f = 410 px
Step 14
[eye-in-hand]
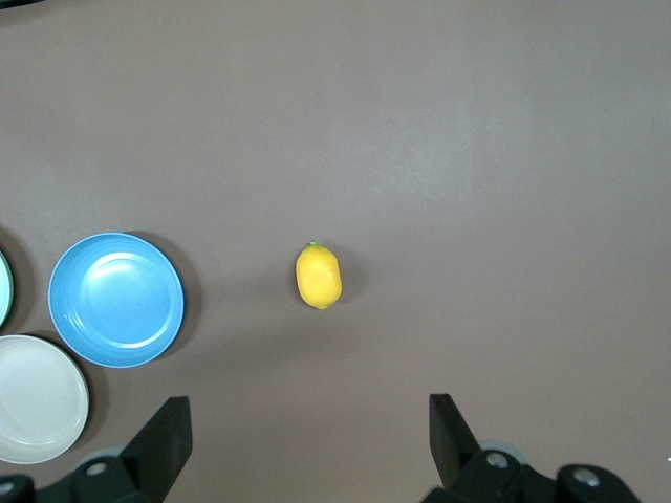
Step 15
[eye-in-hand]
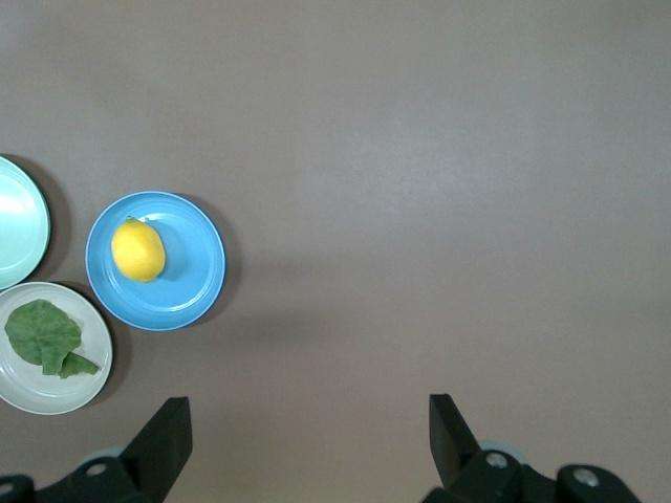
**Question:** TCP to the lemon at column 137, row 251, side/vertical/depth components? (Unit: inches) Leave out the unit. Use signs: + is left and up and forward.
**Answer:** [+9.7, +0.8, +14.4]

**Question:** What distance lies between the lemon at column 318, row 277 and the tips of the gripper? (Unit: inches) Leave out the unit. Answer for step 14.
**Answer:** 14.3

